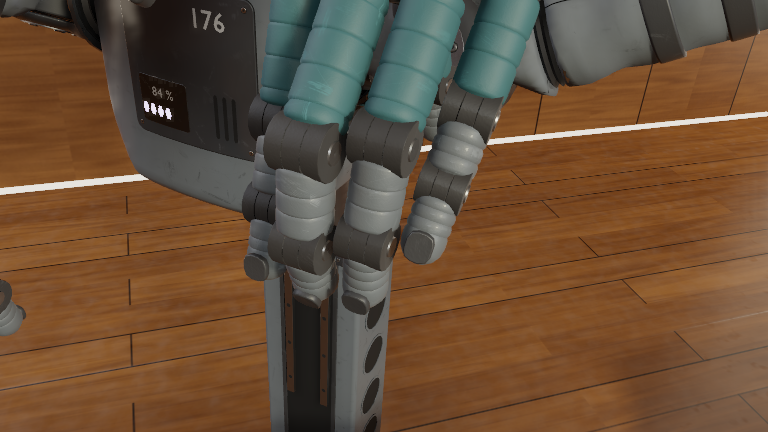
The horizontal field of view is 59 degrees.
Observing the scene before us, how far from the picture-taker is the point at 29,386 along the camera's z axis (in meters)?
1.704

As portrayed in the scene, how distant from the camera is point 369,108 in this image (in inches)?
6.71

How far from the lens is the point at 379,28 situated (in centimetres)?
17.8

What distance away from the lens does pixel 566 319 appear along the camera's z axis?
2.038 metres

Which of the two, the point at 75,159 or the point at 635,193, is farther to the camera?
the point at 635,193

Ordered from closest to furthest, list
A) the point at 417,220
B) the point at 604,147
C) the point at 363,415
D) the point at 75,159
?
the point at 417,220, the point at 363,415, the point at 75,159, the point at 604,147

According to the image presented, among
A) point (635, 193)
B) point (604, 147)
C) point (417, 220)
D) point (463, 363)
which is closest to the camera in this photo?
point (417, 220)

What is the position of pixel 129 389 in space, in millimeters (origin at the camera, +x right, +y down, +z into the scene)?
(-637, 434, 1713)

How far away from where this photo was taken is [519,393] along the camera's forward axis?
177.2cm

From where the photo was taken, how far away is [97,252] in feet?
7.219

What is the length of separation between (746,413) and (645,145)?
162.6 centimetres

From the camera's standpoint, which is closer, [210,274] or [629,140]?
[210,274]

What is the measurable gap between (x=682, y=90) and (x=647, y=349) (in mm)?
1824

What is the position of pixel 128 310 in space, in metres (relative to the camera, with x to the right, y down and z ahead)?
(-0.734, 0.272, 1.968)

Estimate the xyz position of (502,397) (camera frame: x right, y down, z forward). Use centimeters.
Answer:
(30.4, 46.6, 175.7)

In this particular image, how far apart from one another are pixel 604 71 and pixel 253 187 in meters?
0.294

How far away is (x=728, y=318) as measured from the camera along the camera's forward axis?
2.082 m

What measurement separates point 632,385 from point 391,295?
28.48 inches

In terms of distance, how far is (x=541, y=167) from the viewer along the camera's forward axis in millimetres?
2883

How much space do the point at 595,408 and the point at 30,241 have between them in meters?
1.807

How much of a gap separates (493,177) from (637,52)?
239.5cm

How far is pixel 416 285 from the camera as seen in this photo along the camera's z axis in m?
2.141

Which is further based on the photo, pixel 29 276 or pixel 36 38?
pixel 36 38
